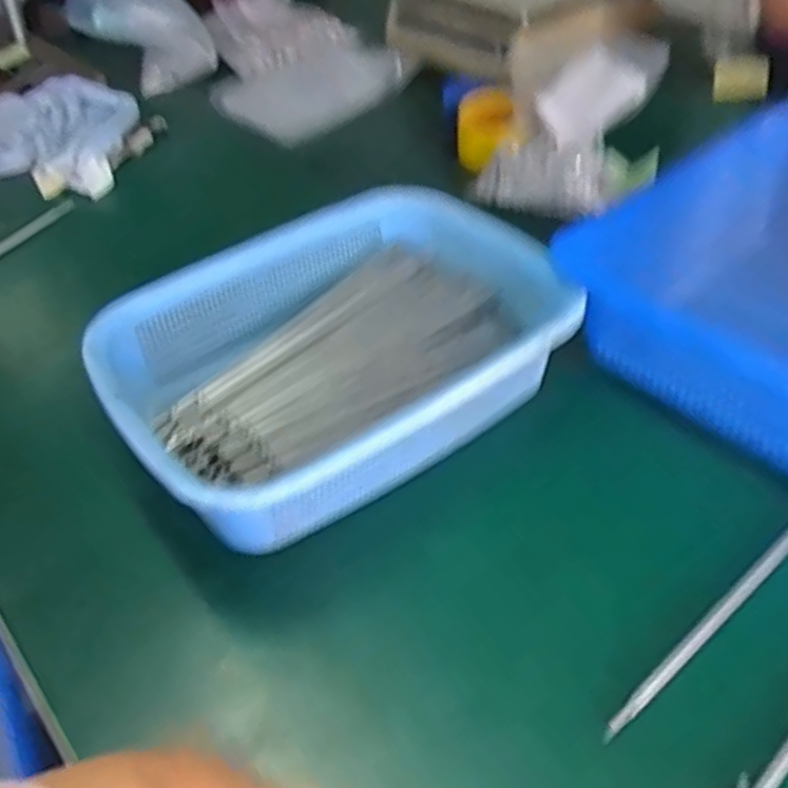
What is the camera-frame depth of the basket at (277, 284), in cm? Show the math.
Edge pixels: (137, 461), (546, 249)
True size parallel to the image plane ~ 35.6 cm
Apparent size = sqrt((546 - 137)**2 + (461 - 249)**2) = 461 px
Focal length ~ 760 px
Distance = focal length * true size / apparent size = 760 * 35.6 / 461 = 58.7 cm
